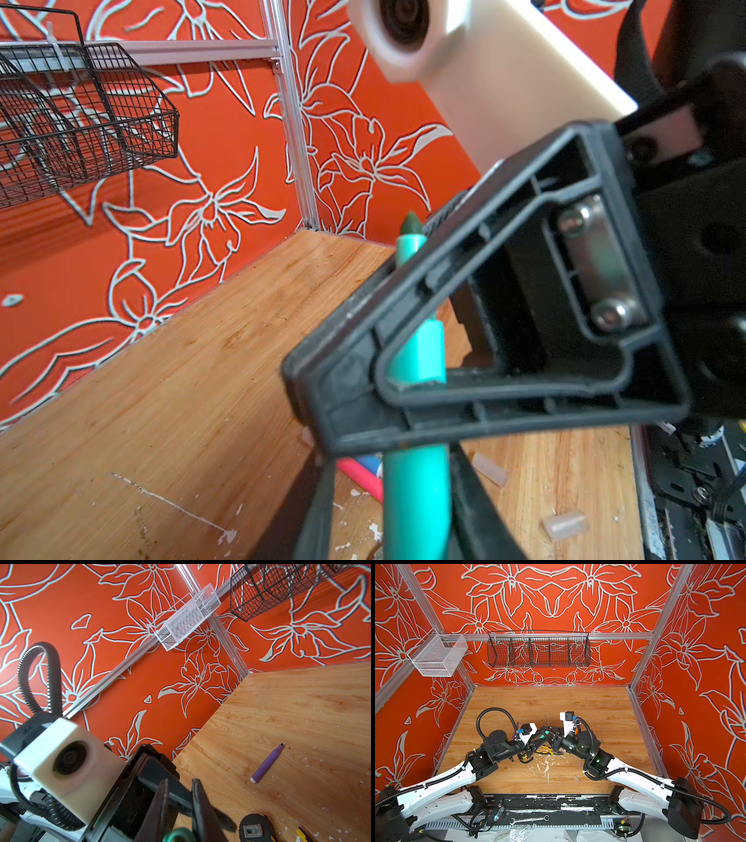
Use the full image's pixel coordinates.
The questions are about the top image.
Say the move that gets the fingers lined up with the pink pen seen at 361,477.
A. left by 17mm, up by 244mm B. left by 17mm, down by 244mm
B
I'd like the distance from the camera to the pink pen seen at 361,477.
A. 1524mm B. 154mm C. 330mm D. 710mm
C
